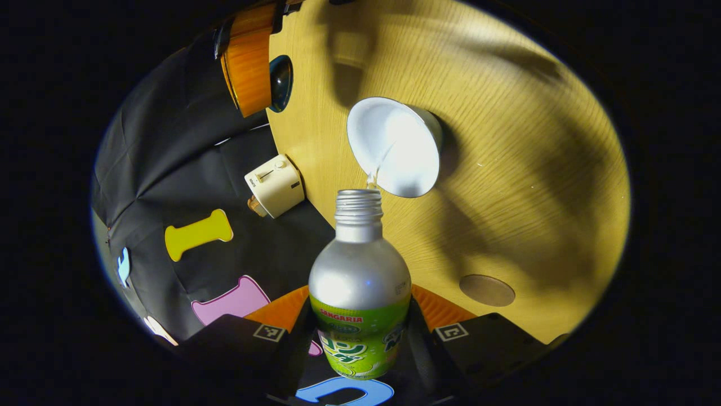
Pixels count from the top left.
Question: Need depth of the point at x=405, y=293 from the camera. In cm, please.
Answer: 9.3

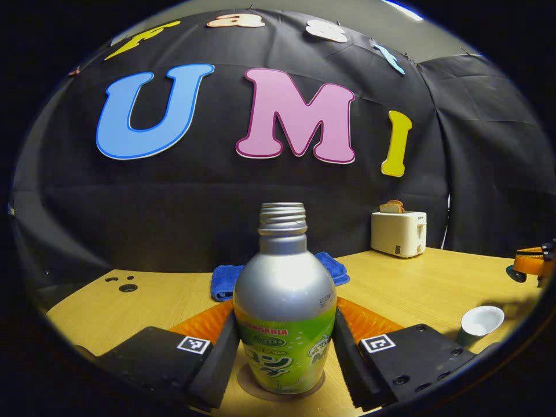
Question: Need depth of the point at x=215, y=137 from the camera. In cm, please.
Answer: 45.9

